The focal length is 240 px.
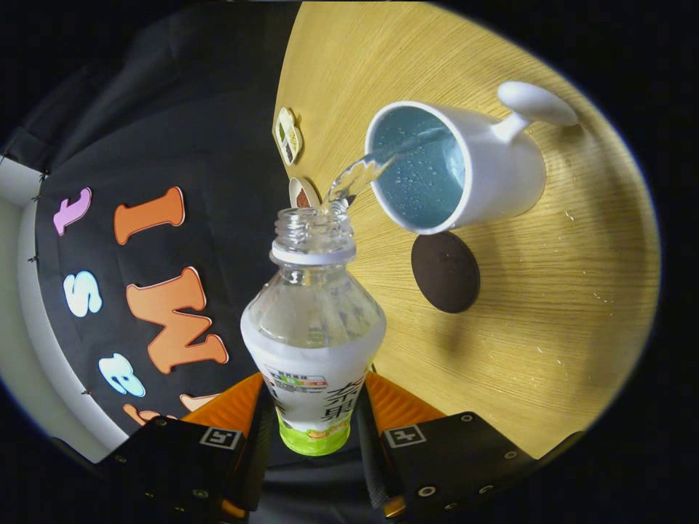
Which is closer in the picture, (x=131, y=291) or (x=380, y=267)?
(x=380, y=267)

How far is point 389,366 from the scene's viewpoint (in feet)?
1.44

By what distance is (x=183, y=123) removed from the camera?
0.65m

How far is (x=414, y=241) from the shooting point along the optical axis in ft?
0.90

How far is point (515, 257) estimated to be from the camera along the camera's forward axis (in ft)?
0.57

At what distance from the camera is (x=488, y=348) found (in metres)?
0.22

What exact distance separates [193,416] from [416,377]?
37.9 centimetres

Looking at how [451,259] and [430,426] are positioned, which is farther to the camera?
[451,259]

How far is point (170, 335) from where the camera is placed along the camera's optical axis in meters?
0.58

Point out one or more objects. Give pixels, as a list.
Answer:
- tilted clear plastic bottle [313,327]
- white cup [461,164]

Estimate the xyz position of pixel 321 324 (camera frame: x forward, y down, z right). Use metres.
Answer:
(0.082, 0.025, -0.010)

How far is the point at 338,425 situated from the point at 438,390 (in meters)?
0.27

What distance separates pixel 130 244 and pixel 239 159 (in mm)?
527

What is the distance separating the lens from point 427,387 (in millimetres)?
335

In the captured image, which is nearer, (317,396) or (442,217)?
(317,396)

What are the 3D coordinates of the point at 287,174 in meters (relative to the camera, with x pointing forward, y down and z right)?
(0.737, -0.343, -0.197)

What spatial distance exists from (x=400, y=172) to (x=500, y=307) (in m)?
0.17

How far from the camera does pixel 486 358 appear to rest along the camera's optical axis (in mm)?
220
